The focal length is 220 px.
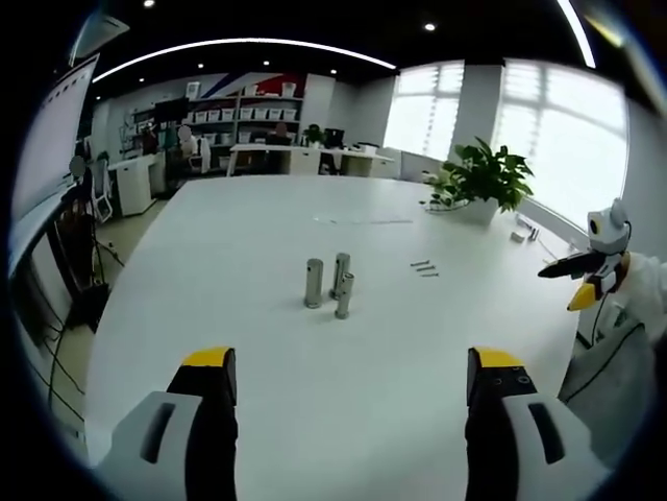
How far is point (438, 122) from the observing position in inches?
107.56

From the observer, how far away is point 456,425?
0.153 metres

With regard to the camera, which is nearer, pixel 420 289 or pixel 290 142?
pixel 420 289

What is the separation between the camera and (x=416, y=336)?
10.30 inches

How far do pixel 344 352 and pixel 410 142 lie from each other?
386.4 centimetres

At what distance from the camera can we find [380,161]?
3.038m

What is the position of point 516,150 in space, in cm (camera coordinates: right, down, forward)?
(191.4, -117.9, 175.3)

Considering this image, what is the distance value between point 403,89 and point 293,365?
451.7 centimetres

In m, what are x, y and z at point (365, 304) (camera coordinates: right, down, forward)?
(0.025, 0.069, 0.304)

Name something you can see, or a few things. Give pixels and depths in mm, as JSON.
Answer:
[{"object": "metal pins", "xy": [344, 297], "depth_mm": 260}]

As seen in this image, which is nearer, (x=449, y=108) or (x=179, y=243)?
(x=179, y=243)

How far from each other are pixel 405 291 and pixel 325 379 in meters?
0.198

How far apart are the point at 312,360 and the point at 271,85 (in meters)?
5.615

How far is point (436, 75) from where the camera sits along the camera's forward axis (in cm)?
248.1

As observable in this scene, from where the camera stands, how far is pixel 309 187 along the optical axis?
2.675 feet

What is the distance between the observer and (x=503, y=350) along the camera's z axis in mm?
244

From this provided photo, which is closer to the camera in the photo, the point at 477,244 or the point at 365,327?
the point at 365,327

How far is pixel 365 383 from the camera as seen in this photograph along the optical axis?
0.197 meters
